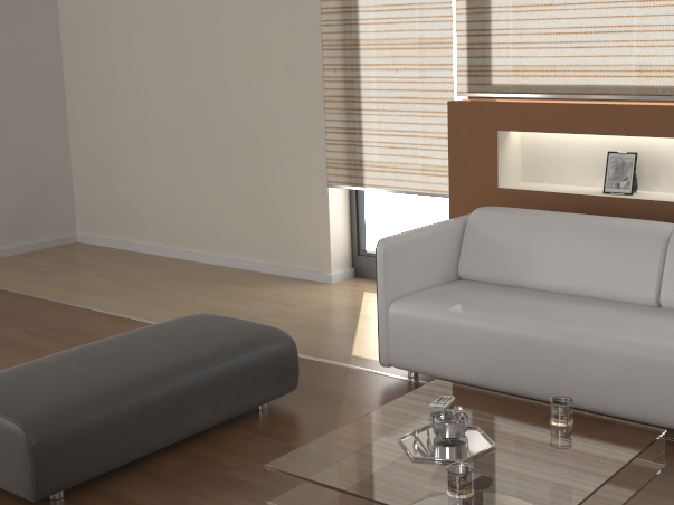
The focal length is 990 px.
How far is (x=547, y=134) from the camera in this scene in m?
5.41

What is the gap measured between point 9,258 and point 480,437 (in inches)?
212

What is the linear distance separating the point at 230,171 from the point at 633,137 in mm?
2916

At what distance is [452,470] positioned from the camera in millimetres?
2776

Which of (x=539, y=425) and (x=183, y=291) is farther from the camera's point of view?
(x=183, y=291)

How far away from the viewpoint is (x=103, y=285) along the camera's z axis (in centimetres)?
667

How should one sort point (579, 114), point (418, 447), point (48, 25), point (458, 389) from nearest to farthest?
point (418, 447), point (458, 389), point (579, 114), point (48, 25)

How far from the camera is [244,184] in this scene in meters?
6.84

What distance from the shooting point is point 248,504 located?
3445 mm

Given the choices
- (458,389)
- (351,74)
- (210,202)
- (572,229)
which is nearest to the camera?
(458,389)

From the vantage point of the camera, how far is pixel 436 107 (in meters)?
5.66

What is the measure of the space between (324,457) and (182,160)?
176 inches

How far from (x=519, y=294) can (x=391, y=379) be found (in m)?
0.71

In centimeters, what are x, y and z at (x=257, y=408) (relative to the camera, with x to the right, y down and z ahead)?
(-33, 66, 431)

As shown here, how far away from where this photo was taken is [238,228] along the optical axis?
6.95 m

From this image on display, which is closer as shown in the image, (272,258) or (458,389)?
(458,389)

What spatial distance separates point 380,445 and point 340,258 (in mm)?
3439

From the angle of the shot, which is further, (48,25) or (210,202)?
(48,25)

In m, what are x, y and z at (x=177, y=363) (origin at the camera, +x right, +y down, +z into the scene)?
(-0.61, 0.43, 3.89)

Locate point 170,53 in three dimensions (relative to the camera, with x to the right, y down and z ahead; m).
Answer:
(-1.17, -1.41, 7.08)

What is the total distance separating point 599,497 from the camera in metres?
2.95

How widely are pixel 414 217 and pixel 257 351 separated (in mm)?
2353

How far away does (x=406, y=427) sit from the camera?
3251 millimetres
